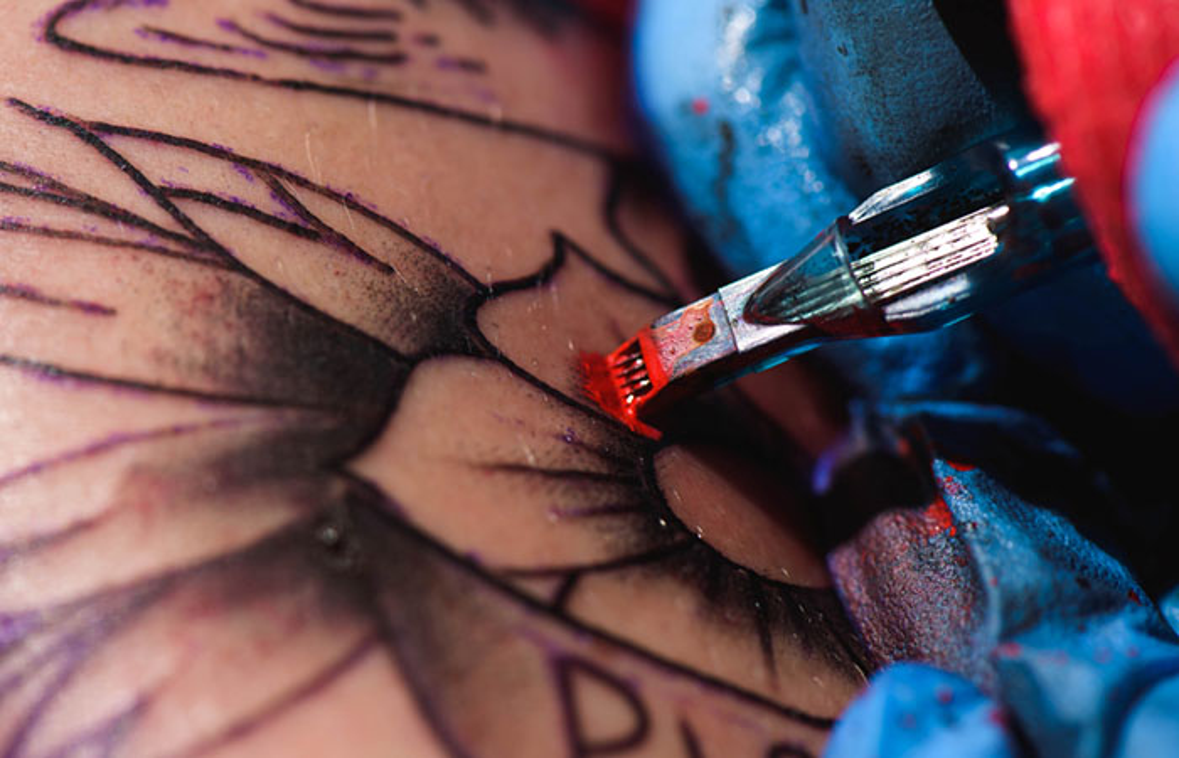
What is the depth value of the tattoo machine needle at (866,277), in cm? 7.7 centimetres
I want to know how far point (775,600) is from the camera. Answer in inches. 3.1 inches
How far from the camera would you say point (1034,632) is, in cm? 6.9 centimetres
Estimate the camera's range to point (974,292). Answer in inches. 2.9 inches
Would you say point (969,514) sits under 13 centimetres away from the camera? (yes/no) Yes
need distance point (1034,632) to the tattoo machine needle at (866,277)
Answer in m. 0.023 metres
